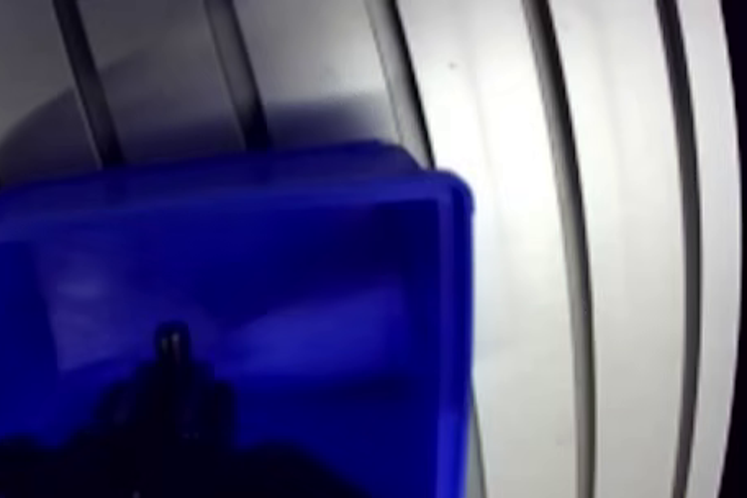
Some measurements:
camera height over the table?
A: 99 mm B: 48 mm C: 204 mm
C
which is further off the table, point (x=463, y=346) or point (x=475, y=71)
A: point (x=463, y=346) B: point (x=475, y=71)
A
